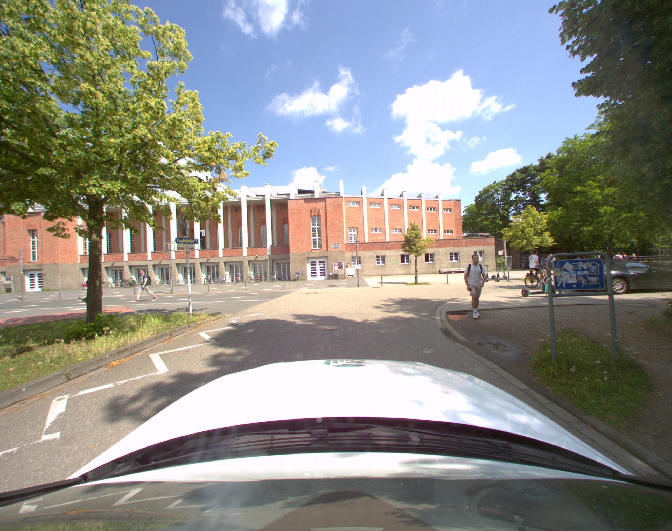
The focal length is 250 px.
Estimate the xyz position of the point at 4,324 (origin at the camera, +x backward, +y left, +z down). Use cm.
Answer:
(-779, 1044, 184)

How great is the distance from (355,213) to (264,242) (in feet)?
40.7

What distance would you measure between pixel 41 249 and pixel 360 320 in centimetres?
4128

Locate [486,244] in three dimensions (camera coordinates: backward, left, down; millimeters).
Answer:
(-30006, -17436, -2334)

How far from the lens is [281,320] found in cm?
701

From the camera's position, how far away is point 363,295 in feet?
40.6

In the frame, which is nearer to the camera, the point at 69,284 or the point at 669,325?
the point at 669,325

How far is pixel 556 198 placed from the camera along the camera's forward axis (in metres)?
36.1

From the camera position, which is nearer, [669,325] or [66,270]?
[669,325]

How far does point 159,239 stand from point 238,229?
10.4 metres

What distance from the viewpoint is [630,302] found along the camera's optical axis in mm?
7742

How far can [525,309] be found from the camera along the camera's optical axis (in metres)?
7.42

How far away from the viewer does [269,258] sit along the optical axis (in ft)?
98.2

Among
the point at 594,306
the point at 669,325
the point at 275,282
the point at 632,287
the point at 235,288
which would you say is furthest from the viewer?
the point at 275,282

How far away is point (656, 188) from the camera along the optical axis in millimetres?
4340

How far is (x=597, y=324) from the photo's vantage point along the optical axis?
552 centimetres

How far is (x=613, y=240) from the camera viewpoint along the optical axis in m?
30.9

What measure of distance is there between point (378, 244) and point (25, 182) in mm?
27565

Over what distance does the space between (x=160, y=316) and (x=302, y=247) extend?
2131 cm

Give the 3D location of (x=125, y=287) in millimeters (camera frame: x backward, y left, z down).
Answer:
(-29503, 25228, 2726)

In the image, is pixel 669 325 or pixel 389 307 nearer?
pixel 669 325

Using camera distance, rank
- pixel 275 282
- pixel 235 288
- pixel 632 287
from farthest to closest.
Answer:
pixel 275 282 → pixel 235 288 → pixel 632 287

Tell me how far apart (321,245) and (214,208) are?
2030 centimetres
